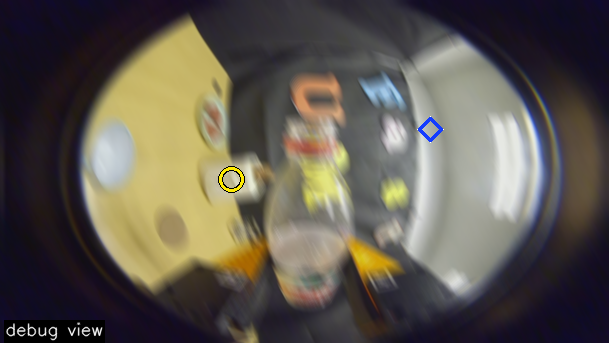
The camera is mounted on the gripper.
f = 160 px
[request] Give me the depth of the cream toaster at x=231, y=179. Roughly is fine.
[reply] 39 centimetres.
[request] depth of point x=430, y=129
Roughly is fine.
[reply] 121 centimetres.
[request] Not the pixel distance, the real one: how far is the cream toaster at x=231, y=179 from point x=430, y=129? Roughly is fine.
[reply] 181 centimetres.
